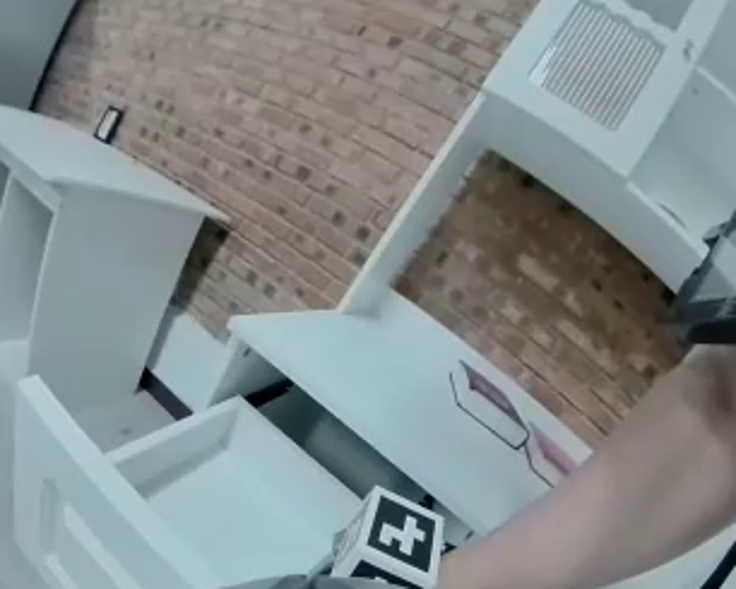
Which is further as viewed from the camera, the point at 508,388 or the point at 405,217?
the point at 508,388

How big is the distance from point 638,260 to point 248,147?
3.749ft

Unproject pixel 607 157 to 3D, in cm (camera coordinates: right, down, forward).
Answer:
(41.5, -25.5, 60.5)

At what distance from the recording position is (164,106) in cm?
123.1

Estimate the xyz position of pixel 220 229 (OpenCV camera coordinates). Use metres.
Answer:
(-0.479, -0.231, 1.170)

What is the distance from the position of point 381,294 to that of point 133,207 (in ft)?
2.153

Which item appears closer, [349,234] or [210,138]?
[349,234]

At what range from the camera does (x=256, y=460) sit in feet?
1.513

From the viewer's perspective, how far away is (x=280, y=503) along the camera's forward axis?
0.435 meters

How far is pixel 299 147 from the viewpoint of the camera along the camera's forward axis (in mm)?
1097

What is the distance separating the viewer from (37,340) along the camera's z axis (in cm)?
69.0

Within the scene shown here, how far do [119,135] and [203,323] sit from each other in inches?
35.07

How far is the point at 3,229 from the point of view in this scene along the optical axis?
742mm

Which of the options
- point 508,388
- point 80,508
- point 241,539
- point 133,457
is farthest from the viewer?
point 508,388

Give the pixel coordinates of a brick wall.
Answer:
[335,49]

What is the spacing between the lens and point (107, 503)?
145 mm

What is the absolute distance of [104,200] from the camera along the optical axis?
717mm

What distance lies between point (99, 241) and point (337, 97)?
0.766 m
